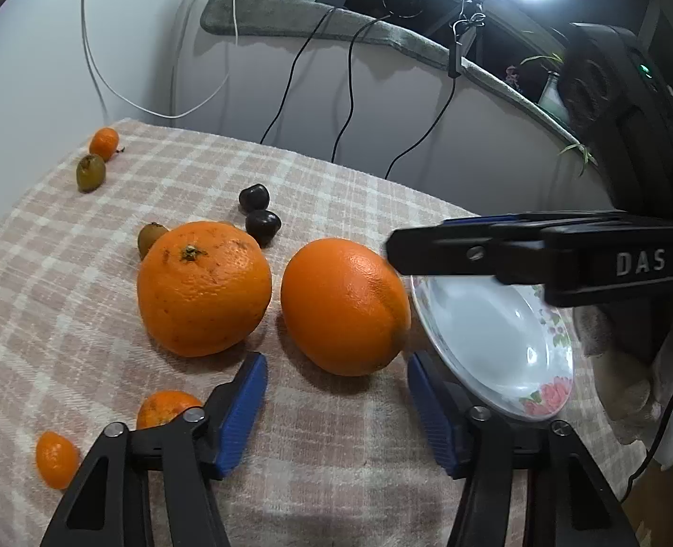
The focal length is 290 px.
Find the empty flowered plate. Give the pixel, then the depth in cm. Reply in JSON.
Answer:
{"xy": [546, 375], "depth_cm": 18.5}

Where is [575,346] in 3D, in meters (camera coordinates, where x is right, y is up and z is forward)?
(0.293, -0.087, 0.259)

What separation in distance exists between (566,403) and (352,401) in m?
0.223

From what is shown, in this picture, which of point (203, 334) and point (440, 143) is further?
point (440, 143)

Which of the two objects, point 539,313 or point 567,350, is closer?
point 567,350

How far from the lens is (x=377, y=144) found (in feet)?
1.607

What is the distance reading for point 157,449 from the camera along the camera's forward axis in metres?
0.060

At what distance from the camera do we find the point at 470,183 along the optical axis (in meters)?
0.527

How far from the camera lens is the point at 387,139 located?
18.93 inches

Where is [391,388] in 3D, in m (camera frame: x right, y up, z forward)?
(0.033, -0.069, 0.164)

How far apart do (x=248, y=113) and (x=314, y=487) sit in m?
0.536

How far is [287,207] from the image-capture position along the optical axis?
24.9cm

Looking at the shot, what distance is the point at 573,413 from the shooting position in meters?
0.188

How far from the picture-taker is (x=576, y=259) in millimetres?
61

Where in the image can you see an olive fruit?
(91, 172)

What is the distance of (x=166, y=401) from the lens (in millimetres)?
96

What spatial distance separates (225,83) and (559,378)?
608 millimetres

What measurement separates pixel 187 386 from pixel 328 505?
0.307ft

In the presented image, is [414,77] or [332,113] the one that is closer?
[414,77]
